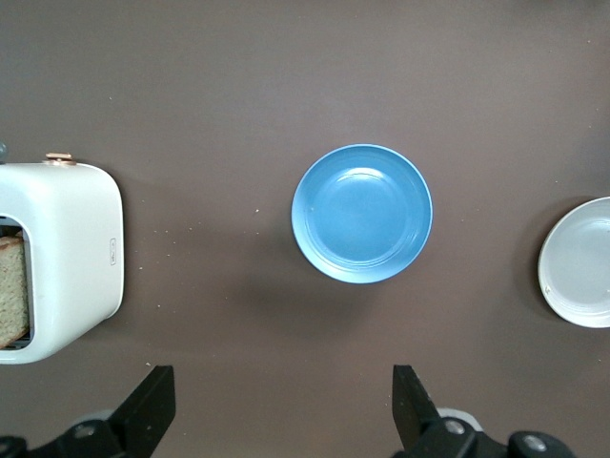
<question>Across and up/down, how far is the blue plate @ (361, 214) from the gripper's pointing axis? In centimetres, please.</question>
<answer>8.8 cm right and 5.6 cm up</answer>
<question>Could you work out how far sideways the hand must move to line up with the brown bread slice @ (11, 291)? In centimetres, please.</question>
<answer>30.4 cm left</answer>
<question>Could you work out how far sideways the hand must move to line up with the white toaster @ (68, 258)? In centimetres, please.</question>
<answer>26.4 cm left</answer>
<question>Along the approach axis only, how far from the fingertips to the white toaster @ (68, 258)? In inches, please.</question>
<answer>10.0 in</answer>
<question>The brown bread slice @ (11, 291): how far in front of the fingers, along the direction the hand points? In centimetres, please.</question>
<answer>22.2 cm</answer>
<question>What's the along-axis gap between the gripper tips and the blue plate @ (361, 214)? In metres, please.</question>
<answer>0.384 m</answer>
